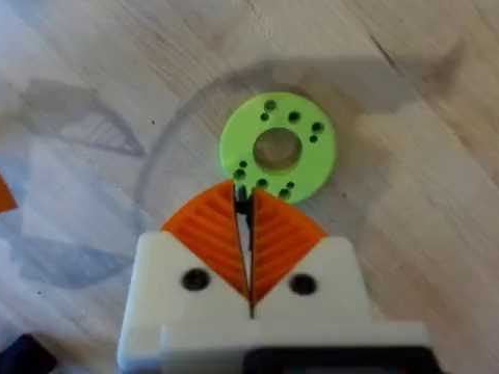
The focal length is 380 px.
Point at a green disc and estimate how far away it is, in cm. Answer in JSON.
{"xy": [277, 109], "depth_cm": 28.1}
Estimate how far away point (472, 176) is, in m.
0.305
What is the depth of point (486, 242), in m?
0.319
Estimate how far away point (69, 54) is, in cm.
29.7
